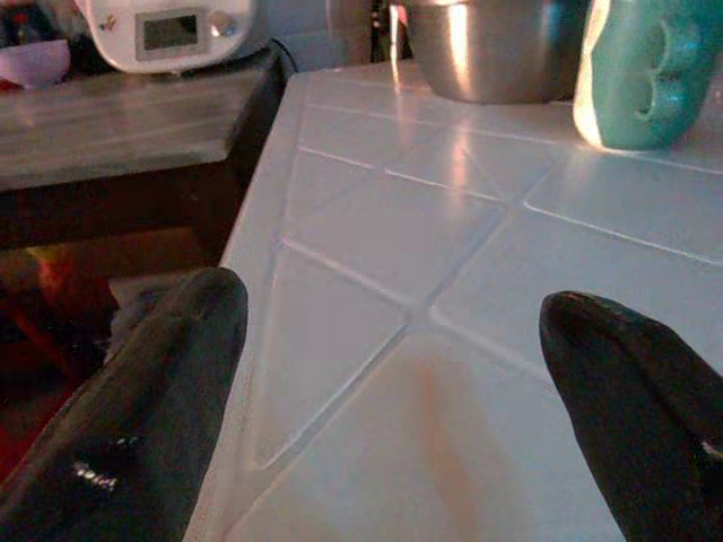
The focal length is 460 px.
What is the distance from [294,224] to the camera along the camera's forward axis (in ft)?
0.853

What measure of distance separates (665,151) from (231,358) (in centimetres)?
30.8

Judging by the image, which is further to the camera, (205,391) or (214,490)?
(214,490)

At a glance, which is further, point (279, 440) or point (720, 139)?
point (720, 139)

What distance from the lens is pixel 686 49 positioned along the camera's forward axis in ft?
0.789

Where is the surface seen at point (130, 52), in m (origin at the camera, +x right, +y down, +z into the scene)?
(-0.360, -0.337, 0.704)

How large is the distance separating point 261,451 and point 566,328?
9.4 centimetres

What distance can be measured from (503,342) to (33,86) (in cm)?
98.4

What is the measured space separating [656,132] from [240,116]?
0.383 meters

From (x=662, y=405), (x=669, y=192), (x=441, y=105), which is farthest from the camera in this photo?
(x=441, y=105)

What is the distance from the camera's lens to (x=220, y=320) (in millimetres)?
85

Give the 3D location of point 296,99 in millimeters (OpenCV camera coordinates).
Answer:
(-77, -198, 531)

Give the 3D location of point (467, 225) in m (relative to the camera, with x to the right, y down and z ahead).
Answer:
(0.054, -0.023, 0.237)

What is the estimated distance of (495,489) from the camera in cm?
11.8

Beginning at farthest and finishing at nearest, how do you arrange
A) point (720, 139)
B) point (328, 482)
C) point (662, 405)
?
1. point (720, 139)
2. point (328, 482)
3. point (662, 405)

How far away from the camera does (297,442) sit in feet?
0.450

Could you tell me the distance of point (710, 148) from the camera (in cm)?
28.5

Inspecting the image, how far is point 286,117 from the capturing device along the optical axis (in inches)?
18.38

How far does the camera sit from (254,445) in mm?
138

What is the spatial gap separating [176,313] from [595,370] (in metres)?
0.073

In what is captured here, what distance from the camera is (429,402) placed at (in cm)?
14.5

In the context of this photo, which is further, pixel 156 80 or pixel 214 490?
pixel 156 80
